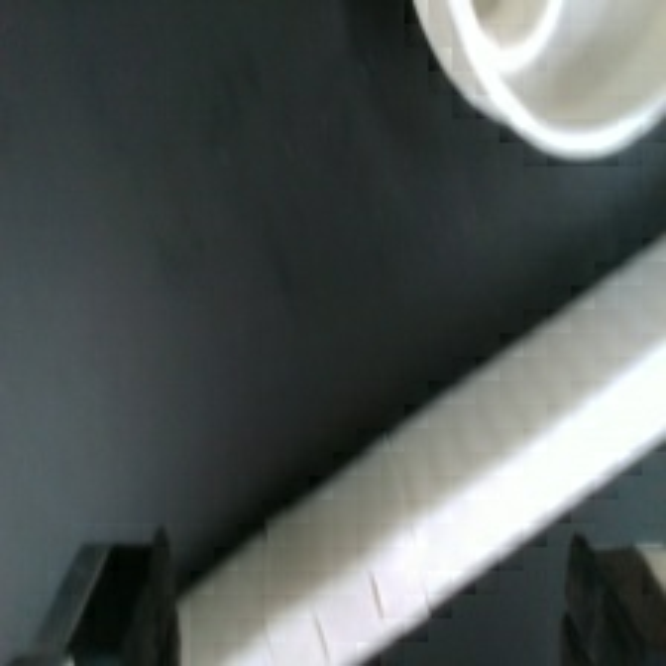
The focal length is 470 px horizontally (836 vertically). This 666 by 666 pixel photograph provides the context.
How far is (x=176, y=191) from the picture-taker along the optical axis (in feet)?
0.49

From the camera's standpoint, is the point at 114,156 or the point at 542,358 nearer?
the point at 114,156

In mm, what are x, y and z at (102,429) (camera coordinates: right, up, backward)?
(-82, -20, -163)

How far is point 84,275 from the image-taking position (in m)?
0.15

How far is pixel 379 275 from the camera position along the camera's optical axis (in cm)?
16.7

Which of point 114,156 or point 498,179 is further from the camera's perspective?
point 498,179

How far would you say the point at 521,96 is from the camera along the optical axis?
0.15 meters

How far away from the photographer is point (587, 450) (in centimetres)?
16.2

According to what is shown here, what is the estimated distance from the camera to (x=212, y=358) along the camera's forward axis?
164 mm

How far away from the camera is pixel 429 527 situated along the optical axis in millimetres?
157

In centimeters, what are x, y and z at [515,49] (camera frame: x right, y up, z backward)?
(5.6, 4.9, -14.8)

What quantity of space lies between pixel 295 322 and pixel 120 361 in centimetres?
5.9

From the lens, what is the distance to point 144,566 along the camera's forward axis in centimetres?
7.6

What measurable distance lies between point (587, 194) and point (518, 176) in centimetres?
2.8

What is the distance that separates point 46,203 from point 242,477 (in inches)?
3.22

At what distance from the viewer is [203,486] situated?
175 millimetres

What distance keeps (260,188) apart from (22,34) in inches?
2.78

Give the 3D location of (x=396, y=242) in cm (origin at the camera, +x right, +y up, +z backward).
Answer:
(2.1, 1.7, -16.5)

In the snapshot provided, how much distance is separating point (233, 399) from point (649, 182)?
16.1cm

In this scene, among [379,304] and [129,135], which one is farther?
[379,304]

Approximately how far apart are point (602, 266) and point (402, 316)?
78 millimetres
